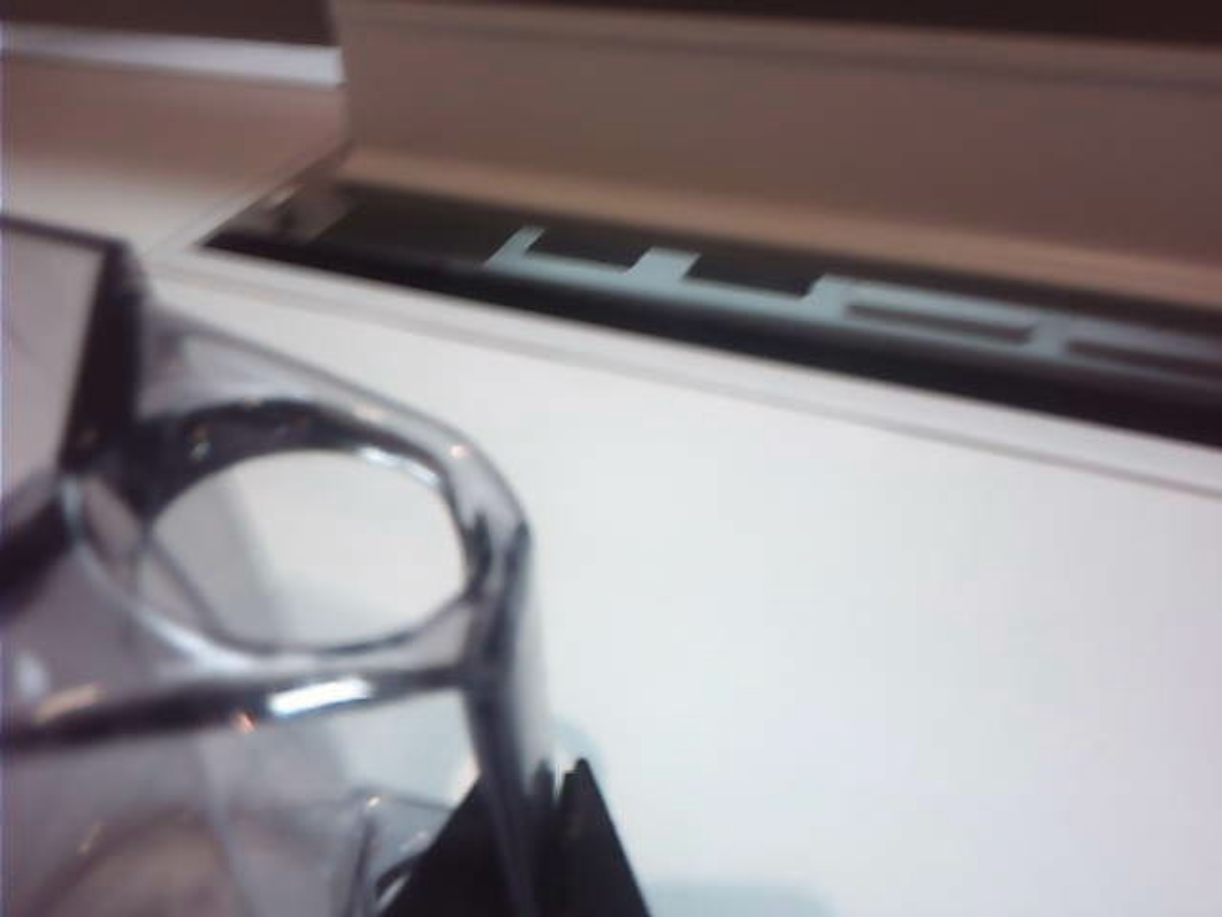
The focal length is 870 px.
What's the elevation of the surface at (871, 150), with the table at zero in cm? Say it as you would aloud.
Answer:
two centimetres
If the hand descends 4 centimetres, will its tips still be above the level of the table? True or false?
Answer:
true
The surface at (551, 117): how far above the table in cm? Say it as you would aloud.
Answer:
two centimetres
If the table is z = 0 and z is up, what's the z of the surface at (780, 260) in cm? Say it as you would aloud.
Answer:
zero centimetres
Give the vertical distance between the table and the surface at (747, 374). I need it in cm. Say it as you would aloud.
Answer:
zero centimetres
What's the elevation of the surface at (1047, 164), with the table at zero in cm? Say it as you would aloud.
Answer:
two centimetres
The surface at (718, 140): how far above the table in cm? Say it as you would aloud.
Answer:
two centimetres
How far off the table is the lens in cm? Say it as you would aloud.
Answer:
fourteen centimetres
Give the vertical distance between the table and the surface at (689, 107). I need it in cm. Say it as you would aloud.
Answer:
three centimetres
